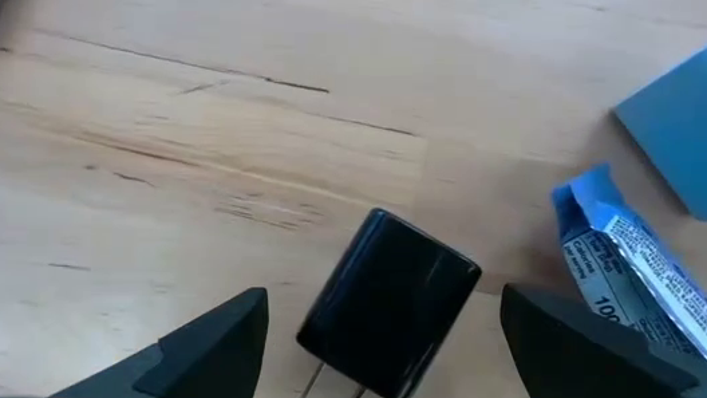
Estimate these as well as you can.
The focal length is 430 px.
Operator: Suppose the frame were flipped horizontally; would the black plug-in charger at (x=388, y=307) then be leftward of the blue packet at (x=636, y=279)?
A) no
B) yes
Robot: A)
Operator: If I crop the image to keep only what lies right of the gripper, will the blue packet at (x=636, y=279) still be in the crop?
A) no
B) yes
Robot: B)
